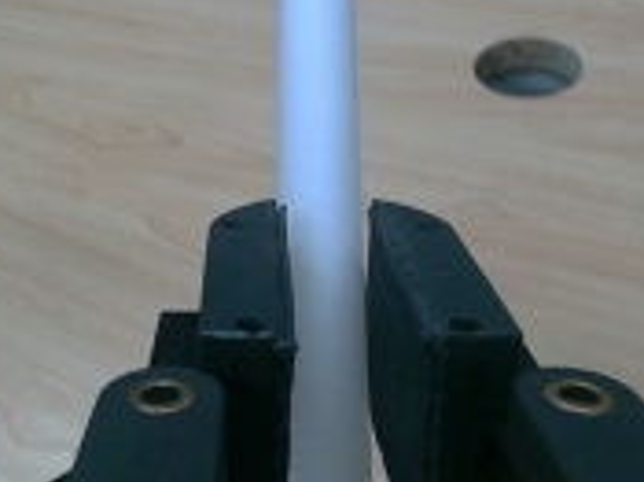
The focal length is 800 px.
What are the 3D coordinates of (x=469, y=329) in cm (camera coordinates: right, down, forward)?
(1.3, 0.8, 7.4)

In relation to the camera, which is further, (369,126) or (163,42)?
(163,42)

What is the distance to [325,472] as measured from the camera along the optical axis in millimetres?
83

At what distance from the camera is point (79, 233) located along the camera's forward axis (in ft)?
1.12

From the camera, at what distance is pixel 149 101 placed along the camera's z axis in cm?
40.0

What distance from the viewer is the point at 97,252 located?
0.33 m

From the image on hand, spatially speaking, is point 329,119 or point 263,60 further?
point 263,60

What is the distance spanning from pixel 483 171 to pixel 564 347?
0.298 feet

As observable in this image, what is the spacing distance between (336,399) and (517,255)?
0.23 meters

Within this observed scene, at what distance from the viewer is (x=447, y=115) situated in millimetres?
364

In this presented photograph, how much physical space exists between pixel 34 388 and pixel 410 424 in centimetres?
24.2

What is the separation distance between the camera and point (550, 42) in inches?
15.49

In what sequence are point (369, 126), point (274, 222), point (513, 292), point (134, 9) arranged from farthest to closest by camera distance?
point (134, 9)
point (369, 126)
point (513, 292)
point (274, 222)

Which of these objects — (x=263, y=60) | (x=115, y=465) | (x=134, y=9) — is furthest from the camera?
(x=134, y=9)

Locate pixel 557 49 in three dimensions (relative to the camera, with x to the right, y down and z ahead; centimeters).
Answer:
(11.1, -9.1, 38.8)

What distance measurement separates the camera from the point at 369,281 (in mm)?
92

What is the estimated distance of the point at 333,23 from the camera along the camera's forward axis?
0.10 metres

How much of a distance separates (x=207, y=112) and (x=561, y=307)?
0.19 m

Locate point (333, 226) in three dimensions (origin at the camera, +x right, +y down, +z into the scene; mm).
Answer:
(1, -2, 91)

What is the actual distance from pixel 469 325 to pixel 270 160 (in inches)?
11.37

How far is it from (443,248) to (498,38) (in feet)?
1.11

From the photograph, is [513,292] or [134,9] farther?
[134,9]

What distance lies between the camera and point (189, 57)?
0.42 metres
